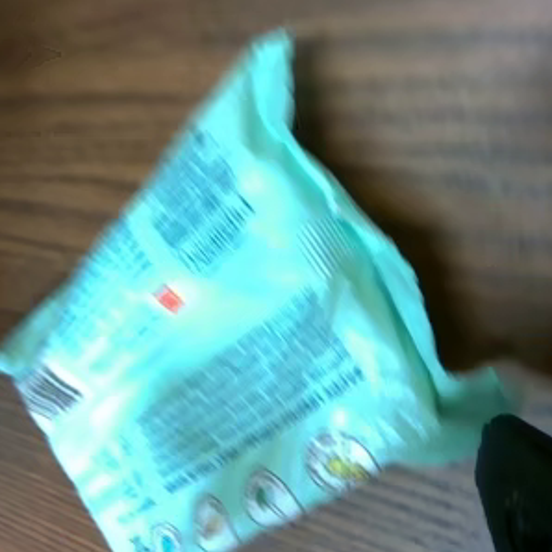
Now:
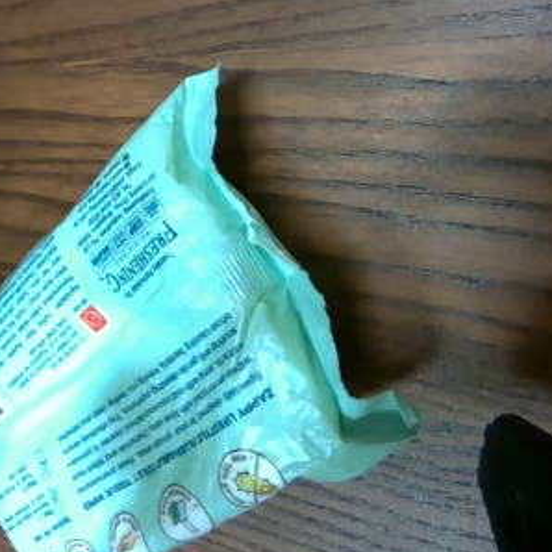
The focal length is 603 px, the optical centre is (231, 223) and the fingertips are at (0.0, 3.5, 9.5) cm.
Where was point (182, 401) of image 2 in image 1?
[266, 383]
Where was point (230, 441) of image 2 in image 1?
[318, 424]
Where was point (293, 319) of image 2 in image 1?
[382, 296]
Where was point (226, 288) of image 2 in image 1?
[310, 264]
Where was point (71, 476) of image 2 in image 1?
[153, 460]
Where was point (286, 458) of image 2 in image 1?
[378, 441]
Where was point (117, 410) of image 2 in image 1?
[198, 392]
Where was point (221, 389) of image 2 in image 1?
[307, 370]
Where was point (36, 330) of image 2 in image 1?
[111, 313]
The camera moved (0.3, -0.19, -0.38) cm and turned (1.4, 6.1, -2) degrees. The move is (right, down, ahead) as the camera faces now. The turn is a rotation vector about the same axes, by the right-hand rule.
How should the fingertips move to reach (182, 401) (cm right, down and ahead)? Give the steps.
Match in image 1: (266, 383)
Lens distortion: small
With the camera's turn undone = (266, 383) rotated by (-1.4, -6.1, 2) degrees = (196, 399)
Parallax in x = 196 - 182 = 14 px
Pixels from centre = 196 - 231 = -35 px
Depth = (focal length × move right - pixels from centre × move ahead) / parallax = (603 × 0.3 - (-35) × (-0.38)) / 14 = (180.9 - 13.3) / 14 = 167.6 / 14 = 12.0 cm
Right of the camera = (x - centre x) × depth / focal length = (182 - 231) × 12.0 / 603 = -1.0 cm
Down from the camera = (y - centre y) × depth / focal length = (401 - 223) × 12.0 / 603 = 3.5 cm
From the fingertips = (right, down, depth) - fingertips = (-1.0, 3.5, 12.0) - (0.0, 3.5, 9.5) = (-1.0, 0.0, 2.5) cm
Between the fingers? no
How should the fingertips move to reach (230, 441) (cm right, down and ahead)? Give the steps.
Match in image 1: (318, 424)
Lens distortion: small
With the camera's turn undone = (318, 424) rotated by (-1.4, -6.1, 2) degrees = (246, 440)
Parallax in x = 246 - 230 = 16 px
Pixels from centre = 246 - 231 = 15 px
Depth = (focal length × move right - pixels from centre × move ahead) / parallax = (603 × 0.3 - 15 × (-0.38)) / 16 = (180.9 - (-5.7)) / 16 = 186.6 / 16 = 11.7 cm
Right of the camera = (x - centre x) × depth / focal length = (230 - 231) × 11.7 / 603 = 0.0 cm
Down from the camera = (y - centre y) × depth / focal length = (441 - 223) × 11.7 / 603 = 4.2 cm
From the fingertips = (right, down, depth) - fingertips = (0.0, 4.2, 11.7) - (0.0, 3.5, 9.5) = (0.0, 0.7, 2.2) cm
Between the fingers? no
